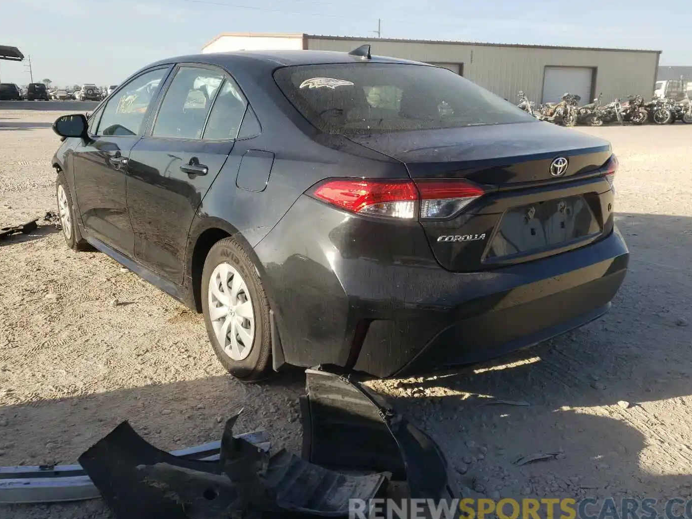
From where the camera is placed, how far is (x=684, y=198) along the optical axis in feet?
25.7

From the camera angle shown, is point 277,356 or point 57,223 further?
point 57,223

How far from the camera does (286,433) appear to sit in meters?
2.70

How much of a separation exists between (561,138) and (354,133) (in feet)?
3.34

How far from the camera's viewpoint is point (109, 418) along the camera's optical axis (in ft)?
9.41

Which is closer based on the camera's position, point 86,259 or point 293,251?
point 293,251

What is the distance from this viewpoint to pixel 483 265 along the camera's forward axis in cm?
242

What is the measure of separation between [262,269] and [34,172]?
9.69 meters

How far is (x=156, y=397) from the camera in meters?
3.06

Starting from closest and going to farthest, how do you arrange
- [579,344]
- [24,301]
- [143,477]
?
[143,477] → [579,344] → [24,301]

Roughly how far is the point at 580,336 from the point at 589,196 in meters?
1.20

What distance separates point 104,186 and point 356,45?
27925 mm

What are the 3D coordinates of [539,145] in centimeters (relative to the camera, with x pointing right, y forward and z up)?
(86, 263, 51)

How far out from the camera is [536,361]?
11.1 feet

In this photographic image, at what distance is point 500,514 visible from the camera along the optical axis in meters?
2.23

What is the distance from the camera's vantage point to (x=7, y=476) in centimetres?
237

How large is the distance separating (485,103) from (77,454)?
265 centimetres

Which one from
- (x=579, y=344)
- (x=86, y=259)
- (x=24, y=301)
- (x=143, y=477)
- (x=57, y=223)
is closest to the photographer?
(x=143, y=477)

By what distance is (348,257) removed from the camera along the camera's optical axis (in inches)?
93.7

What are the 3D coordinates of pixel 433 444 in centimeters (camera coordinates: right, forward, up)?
(33, 226, -69)

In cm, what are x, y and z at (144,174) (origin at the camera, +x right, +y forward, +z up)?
(-123, 368, 52)

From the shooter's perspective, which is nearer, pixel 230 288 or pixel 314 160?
pixel 314 160

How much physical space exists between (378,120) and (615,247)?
1.35m
